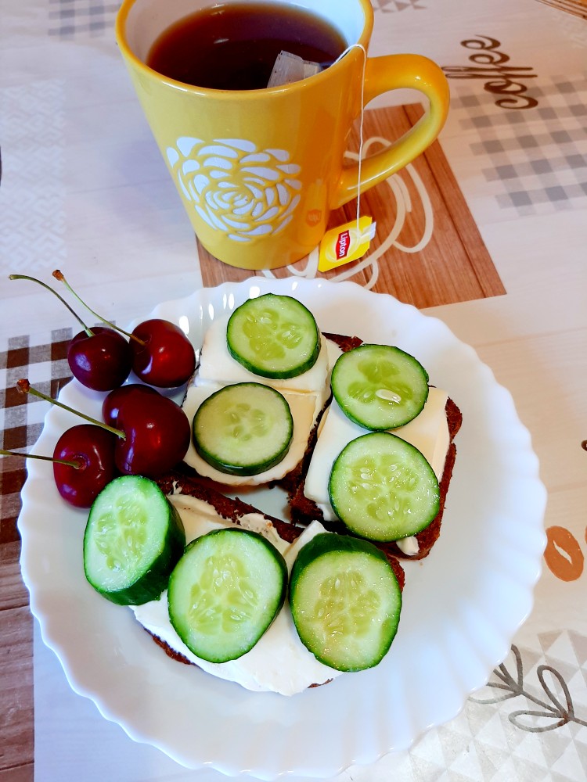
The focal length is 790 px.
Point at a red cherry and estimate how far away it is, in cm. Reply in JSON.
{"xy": [92, 348], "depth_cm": 30.7}
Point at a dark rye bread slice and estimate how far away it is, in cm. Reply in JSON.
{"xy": [232, 514], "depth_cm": 29.4}
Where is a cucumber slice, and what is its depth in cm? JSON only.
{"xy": [344, 601], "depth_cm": 26.8}
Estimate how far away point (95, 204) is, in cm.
39.5
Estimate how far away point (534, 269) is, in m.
0.367
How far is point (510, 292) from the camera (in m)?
0.362
